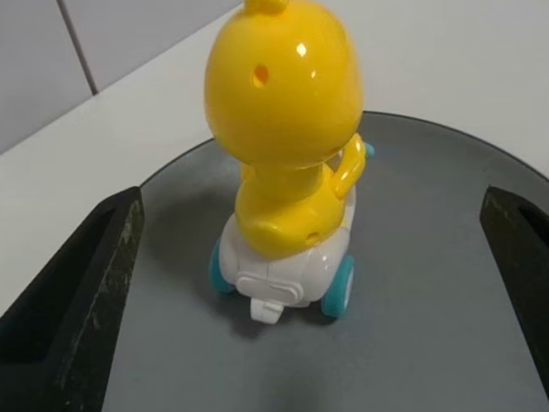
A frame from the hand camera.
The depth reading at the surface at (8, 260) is 266 mm.
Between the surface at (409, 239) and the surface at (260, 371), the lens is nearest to the surface at (260, 371).
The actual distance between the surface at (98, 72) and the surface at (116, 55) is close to 16 mm.
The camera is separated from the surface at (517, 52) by 351 mm.
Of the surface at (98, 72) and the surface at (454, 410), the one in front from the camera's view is the surface at (454, 410).
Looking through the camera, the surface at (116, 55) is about 339 mm away.
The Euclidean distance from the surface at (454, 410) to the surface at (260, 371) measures 75 mm.
